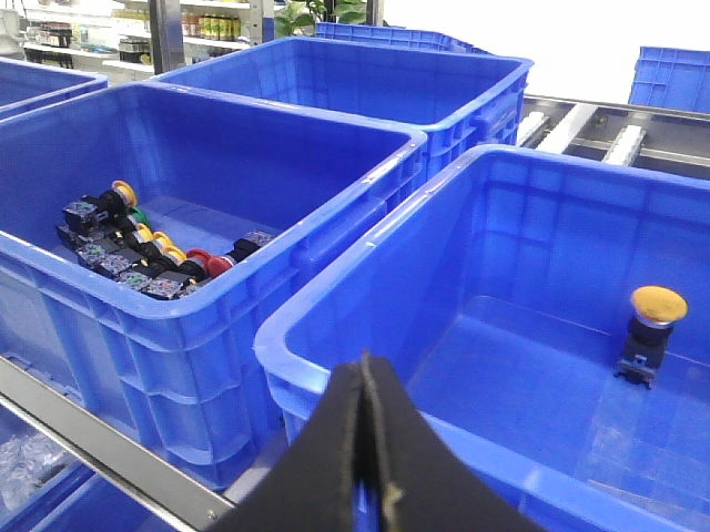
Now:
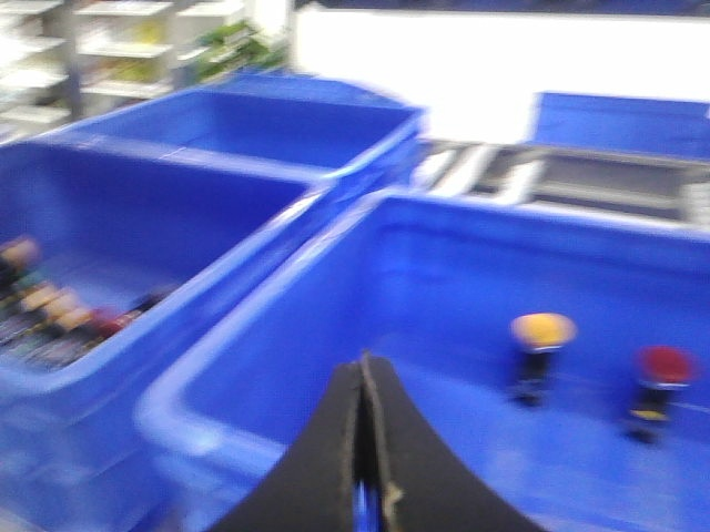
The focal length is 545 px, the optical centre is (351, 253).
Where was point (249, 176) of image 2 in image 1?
[347, 125]
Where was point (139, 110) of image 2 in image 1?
[236, 57]
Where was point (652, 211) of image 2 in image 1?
out of view
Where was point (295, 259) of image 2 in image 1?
[397, 211]
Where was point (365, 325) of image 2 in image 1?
[458, 285]
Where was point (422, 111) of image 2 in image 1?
[529, 62]
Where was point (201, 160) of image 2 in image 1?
[299, 107]
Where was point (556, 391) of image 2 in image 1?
[664, 370]
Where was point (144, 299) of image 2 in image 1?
[239, 243]
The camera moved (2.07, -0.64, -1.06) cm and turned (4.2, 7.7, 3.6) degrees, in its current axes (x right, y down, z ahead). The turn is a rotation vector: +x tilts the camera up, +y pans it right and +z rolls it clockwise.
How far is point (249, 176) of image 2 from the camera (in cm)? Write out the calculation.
Match in image 1: (347, 125)
Lens distortion: small
With the camera's turn undone = (347, 125) rotated by (-4.2, -7.7, -3.6) degrees = (267, 168)
Disparity in x = 267 − 249 = 18 px
Pixels from centre = 267 − 351 = -84 px
Depth = (focal length × move right − pixels from centre × move ahead) / disparity = (545 × 2.07 − (-84) × (-1.06)) / 18 = (1128.15 − 89.04) / 18 = 1039.11 / 18 = 57.7 cm
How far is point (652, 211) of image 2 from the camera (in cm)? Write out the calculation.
Match in image 1: out of view, so can't triangulate
Estimated depth ≈ 95.6 cm
